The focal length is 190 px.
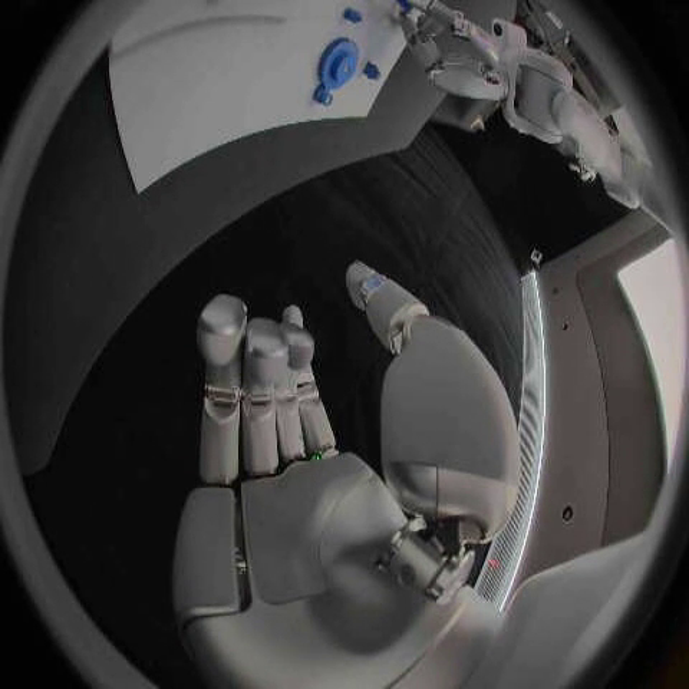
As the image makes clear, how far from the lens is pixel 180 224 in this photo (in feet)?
0.587

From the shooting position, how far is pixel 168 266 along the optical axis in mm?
208

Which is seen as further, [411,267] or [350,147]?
[411,267]

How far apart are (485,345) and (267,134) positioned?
1382 mm

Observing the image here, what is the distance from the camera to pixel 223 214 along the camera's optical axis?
0.791 feet

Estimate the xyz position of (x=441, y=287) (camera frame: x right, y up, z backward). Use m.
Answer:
(0.565, 0.247, -0.967)

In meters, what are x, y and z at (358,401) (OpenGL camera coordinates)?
(0.057, -0.138, -0.570)

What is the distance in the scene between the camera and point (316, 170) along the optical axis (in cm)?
35.5

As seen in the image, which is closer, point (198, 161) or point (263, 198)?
point (198, 161)

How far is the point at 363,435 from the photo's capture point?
54.6 centimetres

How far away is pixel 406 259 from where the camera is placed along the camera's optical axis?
89.3cm

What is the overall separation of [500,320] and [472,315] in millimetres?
579

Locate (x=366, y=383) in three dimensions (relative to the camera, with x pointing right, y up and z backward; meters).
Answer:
(0.087, -0.101, -0.600)

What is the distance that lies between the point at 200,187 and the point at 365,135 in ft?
1.305

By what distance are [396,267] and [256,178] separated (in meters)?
0.717

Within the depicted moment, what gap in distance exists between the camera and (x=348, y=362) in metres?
0.592

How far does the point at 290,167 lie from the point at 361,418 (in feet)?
1.740

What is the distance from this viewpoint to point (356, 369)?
599 mm

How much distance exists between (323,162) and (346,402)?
498 mm

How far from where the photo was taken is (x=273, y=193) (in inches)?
11.89

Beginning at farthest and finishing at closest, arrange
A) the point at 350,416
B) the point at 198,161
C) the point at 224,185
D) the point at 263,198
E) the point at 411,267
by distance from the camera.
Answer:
1. the point at 411,267
2. the point at 350,416
3. the point at 263,198
4. the point at 224,185
5. the point at 198,161

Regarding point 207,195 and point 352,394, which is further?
point 352,394

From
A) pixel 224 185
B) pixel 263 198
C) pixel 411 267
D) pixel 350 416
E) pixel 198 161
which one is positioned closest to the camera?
pixel 198 161
